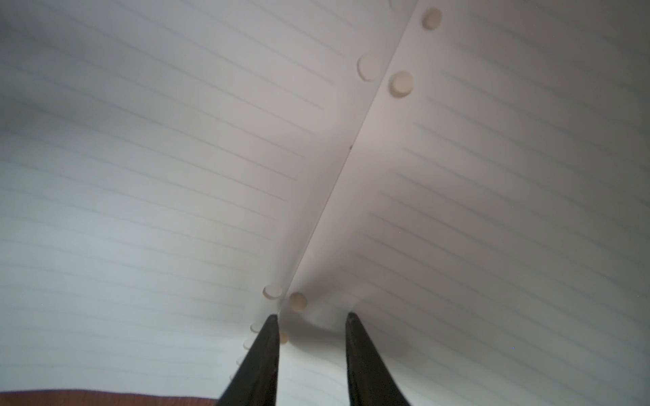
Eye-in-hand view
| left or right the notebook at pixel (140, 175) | left |
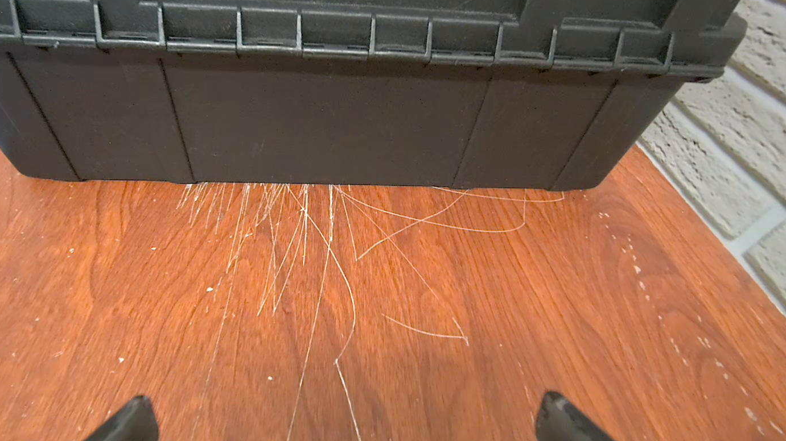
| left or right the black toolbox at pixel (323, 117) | left |
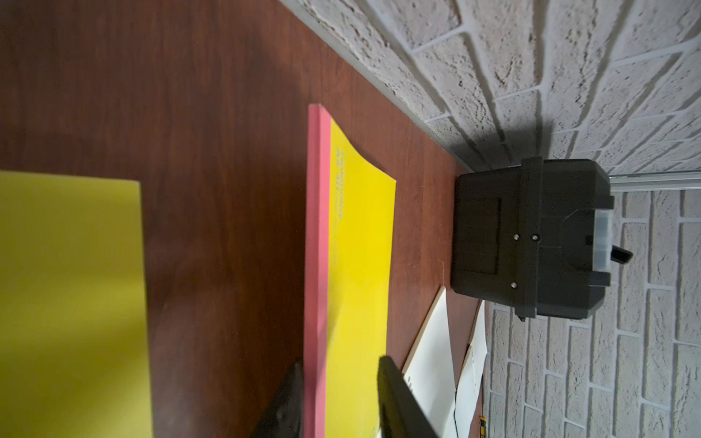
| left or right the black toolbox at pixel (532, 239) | right |
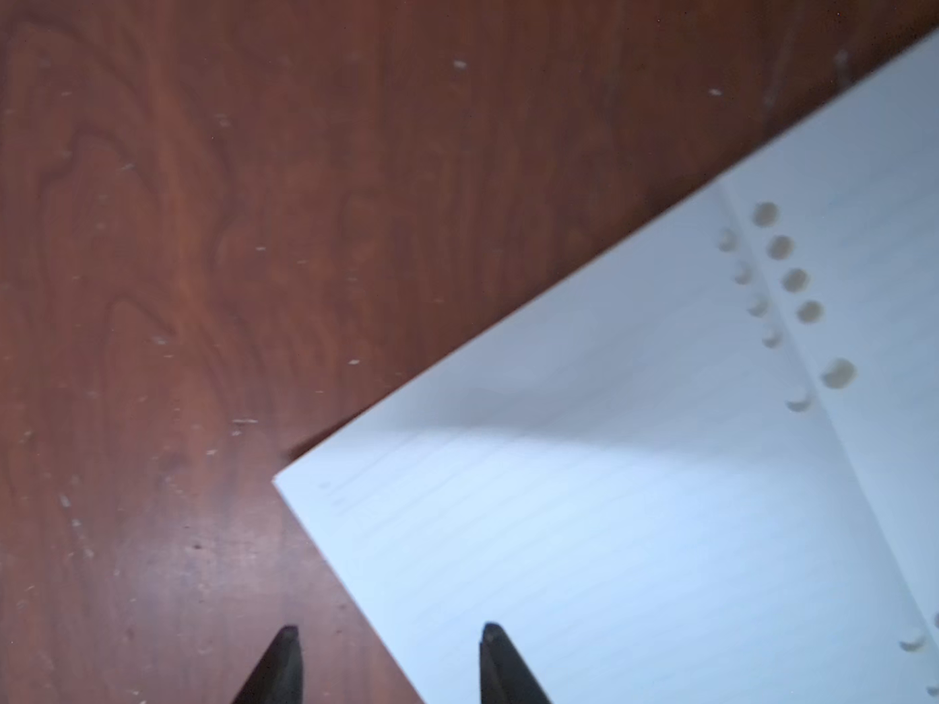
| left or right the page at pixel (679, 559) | right |
